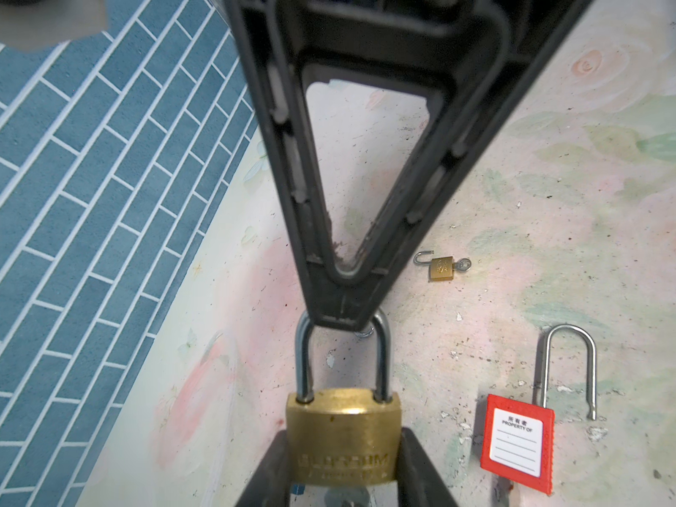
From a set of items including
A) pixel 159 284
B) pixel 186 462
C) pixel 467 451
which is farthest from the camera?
pixel 159 284

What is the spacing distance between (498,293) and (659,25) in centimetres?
27.4

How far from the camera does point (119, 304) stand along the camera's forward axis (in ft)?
1.682

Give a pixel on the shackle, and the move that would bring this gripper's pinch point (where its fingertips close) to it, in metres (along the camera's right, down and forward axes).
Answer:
[303, 364], offset (-0.011, -0.026, -0.004)

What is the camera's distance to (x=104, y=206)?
0.498 metres

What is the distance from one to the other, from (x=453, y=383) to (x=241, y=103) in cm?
71.5

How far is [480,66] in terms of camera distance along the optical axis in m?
0.055

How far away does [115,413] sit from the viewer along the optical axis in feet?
1.660

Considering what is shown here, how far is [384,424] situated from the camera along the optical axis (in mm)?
80

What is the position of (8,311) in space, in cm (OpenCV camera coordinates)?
(-47.2, 7.7, 41.0)

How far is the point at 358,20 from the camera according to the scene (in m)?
0.055

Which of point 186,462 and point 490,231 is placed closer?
point 490,231

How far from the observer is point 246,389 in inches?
13.60

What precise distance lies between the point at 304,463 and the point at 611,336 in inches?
8.75

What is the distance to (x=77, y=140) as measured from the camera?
1.553 feet

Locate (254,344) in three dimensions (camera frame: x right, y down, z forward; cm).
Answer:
(-11.0, 11.4, 37.4)

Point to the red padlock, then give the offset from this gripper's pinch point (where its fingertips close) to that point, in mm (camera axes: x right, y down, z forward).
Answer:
(516, 442), offset (114, 55, 81)

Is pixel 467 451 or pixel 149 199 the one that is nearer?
pixel 467 451

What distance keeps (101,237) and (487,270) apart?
58.9 cm
